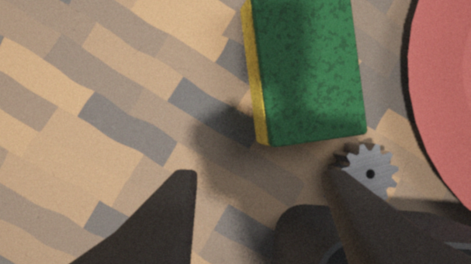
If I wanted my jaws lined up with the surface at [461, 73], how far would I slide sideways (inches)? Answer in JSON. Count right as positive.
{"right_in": 6}
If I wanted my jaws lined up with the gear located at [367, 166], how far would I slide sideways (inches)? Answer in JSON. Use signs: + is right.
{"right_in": 3}
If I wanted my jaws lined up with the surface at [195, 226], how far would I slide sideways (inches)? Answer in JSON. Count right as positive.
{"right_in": -1}
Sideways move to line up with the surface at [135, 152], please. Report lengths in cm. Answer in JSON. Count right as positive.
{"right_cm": -6}
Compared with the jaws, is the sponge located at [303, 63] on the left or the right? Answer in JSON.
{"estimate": "right"}
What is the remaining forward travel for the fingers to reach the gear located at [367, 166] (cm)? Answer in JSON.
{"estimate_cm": 12}
